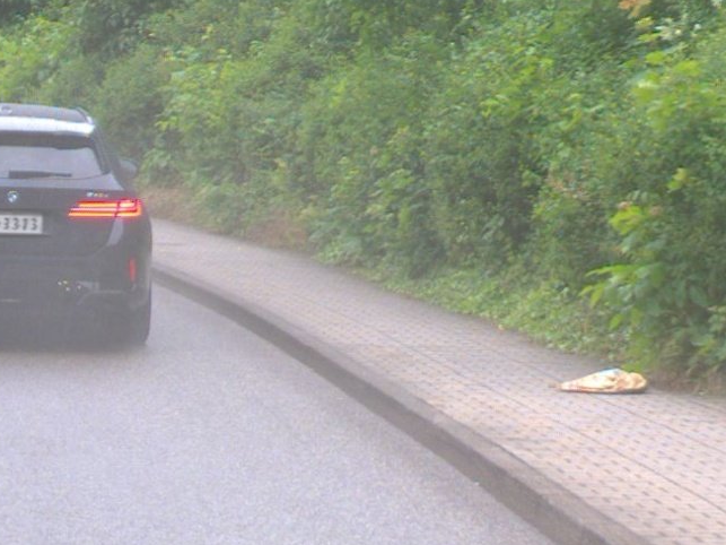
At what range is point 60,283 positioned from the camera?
23.4 metres

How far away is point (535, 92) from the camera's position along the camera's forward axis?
86.1 feet

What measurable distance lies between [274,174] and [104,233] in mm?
14961

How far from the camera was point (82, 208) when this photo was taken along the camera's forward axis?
2338 centimetres

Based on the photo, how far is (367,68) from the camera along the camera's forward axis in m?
35.1

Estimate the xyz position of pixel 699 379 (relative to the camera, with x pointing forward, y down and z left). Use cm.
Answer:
(2073, 57, -181)

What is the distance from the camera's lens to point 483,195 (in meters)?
28.2

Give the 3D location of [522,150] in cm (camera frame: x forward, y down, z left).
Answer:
(2686, -84, -111)

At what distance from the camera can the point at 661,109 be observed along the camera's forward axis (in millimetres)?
22076

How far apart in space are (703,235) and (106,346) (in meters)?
4.09

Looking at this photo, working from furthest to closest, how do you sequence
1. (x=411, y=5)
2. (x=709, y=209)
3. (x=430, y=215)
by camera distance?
1. (x=411, y=5)
2. (x=430, y=215)
3. (x=709, y=209)

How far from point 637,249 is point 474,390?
3.78 m

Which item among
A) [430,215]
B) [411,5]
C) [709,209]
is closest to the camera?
[709,209]

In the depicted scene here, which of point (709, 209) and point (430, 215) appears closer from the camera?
point (709, 209)

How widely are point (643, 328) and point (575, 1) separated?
486 cm

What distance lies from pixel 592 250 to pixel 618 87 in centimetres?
133

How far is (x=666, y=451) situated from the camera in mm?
16310

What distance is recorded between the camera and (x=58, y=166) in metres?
23.3

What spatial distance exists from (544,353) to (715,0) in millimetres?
3281

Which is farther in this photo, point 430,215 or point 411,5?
point 411,5

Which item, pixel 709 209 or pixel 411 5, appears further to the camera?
pixel 411 5

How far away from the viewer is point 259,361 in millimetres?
23280

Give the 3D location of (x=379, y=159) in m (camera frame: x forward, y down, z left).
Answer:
(32.32, -0.93, -0.14)
